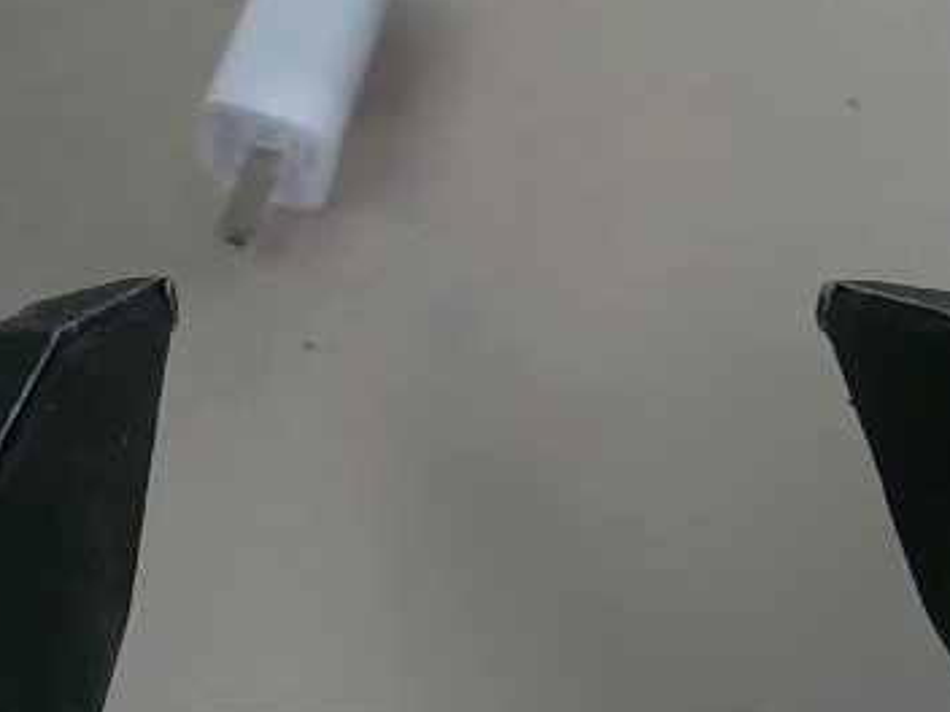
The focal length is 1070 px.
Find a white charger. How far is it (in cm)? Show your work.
Location: (282, 95)
Endpoints: (224, 52), (358, 92)
Apparent span = √((358 − 224)² + (92 − 52)²) = 140 px
Actual span ≈ 2.3 cm
Depth = focal length × actual span ÷ apparent span = 1070 × 2.3 ÷ 140 = 17.6 cm
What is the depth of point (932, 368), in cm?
8.3
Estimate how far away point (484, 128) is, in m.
0.204
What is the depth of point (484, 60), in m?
0.211
